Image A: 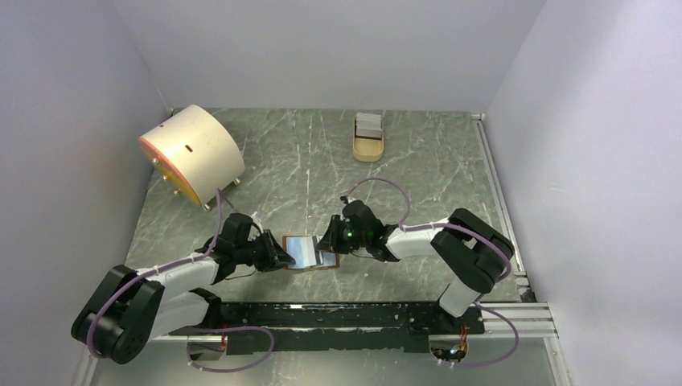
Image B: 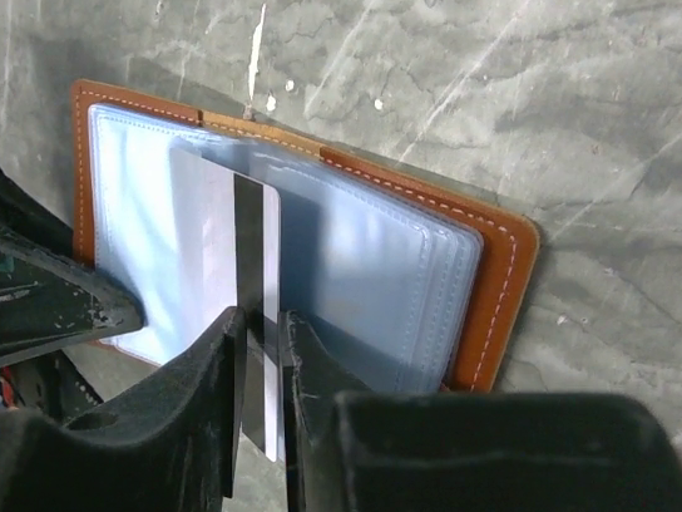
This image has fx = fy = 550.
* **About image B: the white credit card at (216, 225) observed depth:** 15.6 centimeters.
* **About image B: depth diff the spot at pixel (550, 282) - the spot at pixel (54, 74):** -11.5 centimeters.
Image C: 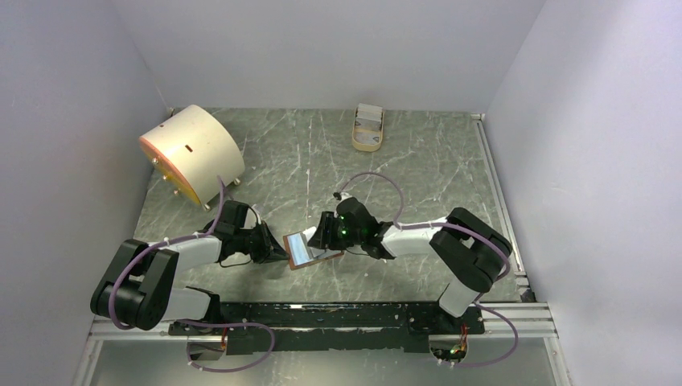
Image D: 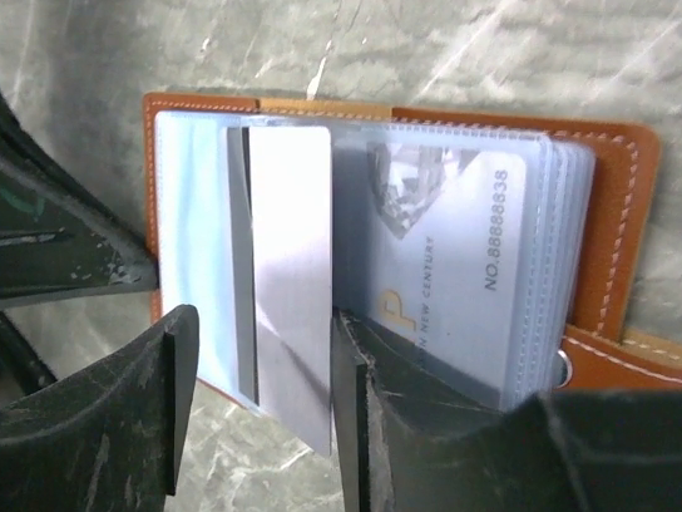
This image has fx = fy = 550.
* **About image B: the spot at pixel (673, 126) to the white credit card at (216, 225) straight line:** 11.0 centimeters.
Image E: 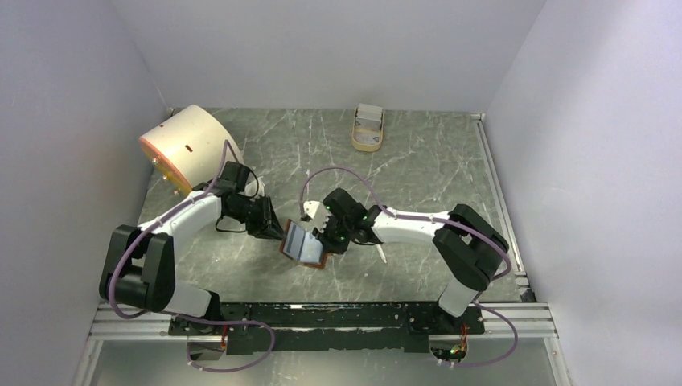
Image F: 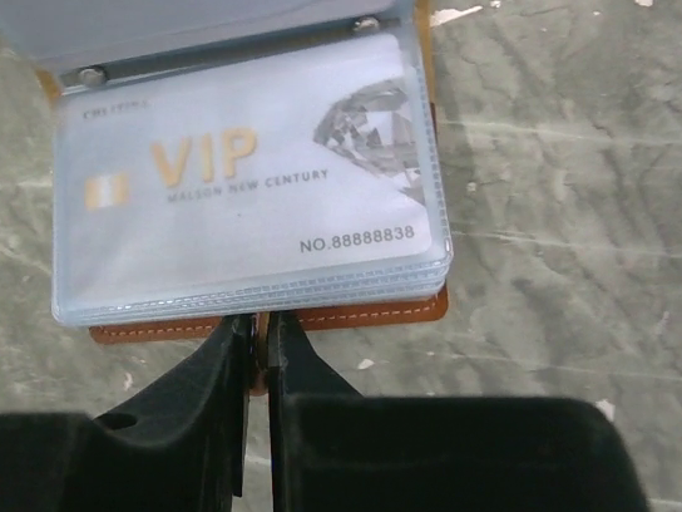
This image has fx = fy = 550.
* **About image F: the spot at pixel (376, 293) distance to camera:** 12.3 centimeters.
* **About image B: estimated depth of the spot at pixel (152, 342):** 19.7 centimeters.
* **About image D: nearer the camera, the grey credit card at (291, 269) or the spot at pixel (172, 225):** The grey credit card at (291, 269).
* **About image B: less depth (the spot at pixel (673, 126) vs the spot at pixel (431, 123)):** The spot at pixel (673, 126).
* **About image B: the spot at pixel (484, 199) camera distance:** 11.8 centimeters.
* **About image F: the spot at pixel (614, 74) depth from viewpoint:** 14.2 centimeters.
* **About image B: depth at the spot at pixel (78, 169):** 18.7 centimeters.
